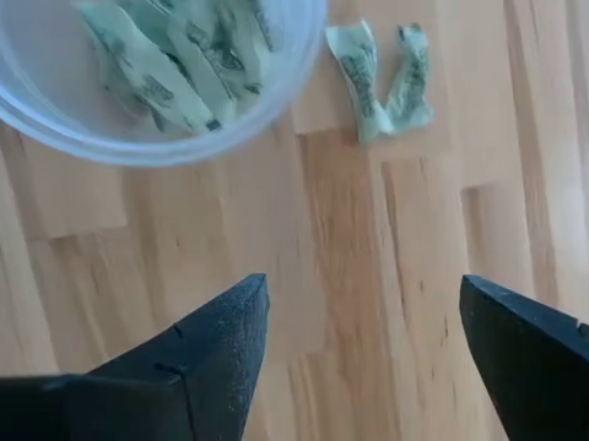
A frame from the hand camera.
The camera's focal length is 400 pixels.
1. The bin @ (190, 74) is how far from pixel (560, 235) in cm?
23.4
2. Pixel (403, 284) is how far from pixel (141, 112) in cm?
16.3
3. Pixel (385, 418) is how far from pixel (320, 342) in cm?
6.4
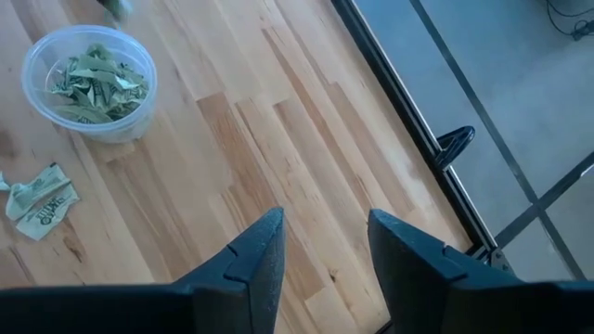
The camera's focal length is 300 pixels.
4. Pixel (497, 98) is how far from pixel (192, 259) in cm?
211.9
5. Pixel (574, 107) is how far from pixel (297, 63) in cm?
257.9
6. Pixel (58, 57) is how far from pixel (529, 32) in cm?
276.9
